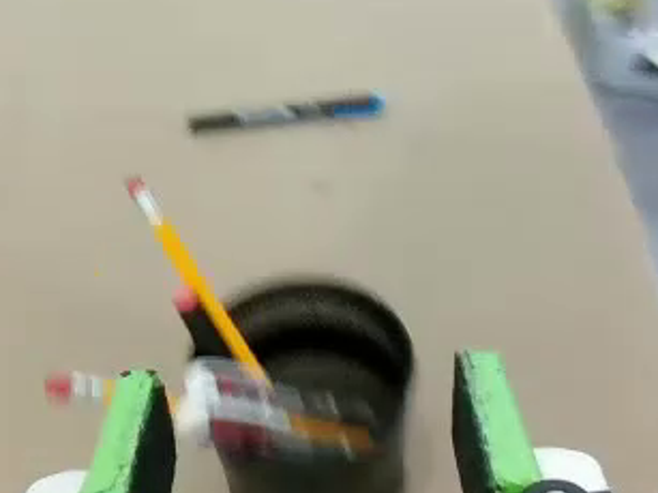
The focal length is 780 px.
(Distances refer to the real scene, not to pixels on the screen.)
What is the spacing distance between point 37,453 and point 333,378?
0.159 m

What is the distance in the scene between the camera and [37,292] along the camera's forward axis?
427 millimetres

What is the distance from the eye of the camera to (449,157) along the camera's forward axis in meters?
0.478

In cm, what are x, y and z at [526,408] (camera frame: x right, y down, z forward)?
(9.5, 7.8, 36.1)

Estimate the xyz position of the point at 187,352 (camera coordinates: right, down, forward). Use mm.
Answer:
(-73, 55, 395)

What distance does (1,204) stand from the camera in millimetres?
478

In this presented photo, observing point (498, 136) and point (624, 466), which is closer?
point (624, 466)

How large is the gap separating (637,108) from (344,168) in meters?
1.580

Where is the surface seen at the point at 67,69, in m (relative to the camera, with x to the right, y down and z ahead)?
(-0.203, -0.137, 0.572)

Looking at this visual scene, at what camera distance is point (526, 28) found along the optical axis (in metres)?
0.565

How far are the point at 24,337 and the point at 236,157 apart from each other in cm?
17.5

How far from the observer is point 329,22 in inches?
23.15

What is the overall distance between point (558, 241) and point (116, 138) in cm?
29.5

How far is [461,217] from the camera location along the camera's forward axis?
1.459 feet

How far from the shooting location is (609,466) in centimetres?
33.8

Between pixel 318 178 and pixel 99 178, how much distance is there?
0.143 metres

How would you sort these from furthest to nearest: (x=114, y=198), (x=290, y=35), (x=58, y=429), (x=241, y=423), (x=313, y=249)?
(x=290, y=35), (x=114, y=198), (x=313, y=249), (x=58, y=429), (x=241, y=423)

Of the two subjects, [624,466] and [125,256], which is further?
[125,256]

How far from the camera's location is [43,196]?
0.479 m

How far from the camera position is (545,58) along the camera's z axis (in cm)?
54.0

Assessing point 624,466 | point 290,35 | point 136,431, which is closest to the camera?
point 136,431
